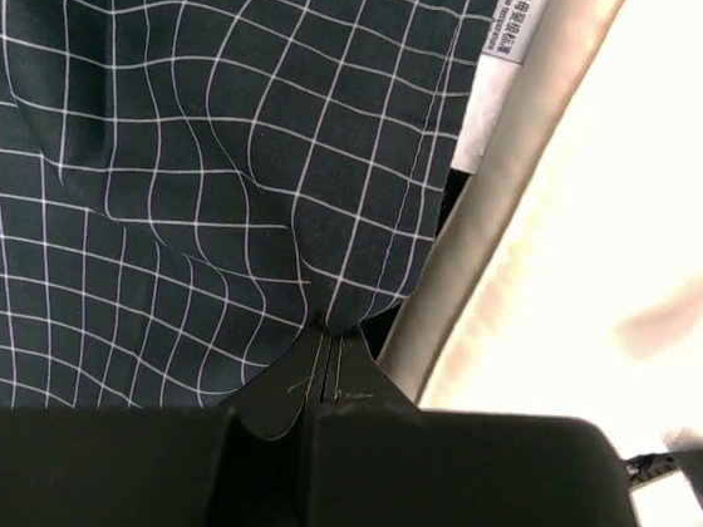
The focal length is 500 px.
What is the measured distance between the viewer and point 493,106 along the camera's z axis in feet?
0.749

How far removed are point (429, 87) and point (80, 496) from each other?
0.220 metres

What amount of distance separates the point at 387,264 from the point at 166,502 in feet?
0.642

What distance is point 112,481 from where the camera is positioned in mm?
31

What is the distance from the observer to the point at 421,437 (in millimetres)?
33

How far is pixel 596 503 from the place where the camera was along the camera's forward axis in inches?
1.19

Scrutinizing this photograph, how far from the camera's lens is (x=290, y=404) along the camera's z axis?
8.0 centimetres

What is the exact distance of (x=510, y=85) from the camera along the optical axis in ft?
0.743

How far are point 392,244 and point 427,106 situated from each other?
6.4 cm

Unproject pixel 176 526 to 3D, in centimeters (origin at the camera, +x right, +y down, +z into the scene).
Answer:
(-1.1, 1.7, 3.1)

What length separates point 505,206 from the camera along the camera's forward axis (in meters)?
0.228

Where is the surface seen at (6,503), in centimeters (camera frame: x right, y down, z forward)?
(-2.2, 1.5, 3.0)

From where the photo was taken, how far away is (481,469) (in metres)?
0.031

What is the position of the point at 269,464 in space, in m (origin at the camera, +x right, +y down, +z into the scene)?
(-0.008, 0.020, 0.049)

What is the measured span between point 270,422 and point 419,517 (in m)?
0.044

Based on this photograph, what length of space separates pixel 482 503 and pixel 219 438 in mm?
20

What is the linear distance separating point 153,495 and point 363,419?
0.014 m

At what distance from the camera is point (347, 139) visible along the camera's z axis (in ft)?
0.714
